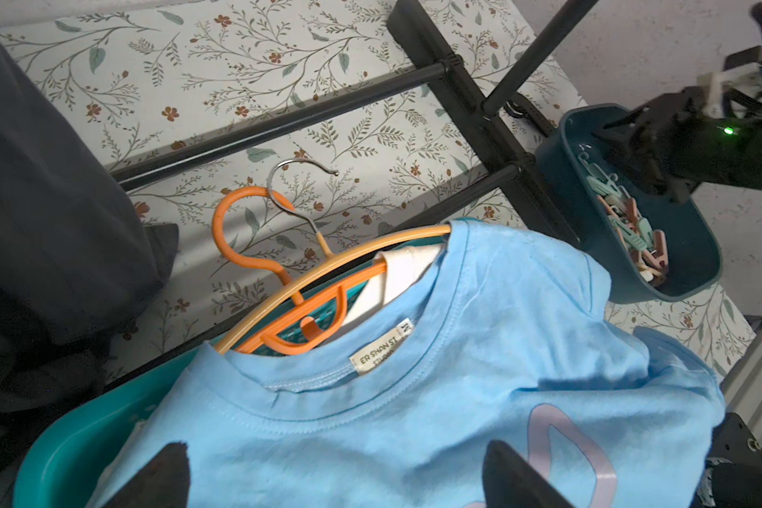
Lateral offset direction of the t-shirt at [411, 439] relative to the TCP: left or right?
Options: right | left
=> right
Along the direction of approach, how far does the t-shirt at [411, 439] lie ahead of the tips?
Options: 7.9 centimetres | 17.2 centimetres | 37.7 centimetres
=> 7.9 centimetres
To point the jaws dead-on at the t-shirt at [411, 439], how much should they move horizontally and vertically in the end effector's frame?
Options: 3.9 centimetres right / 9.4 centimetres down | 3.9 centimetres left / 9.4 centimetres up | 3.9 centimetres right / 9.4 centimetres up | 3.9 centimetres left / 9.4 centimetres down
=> 3.9 centimetres right / 9.4 centimetres down
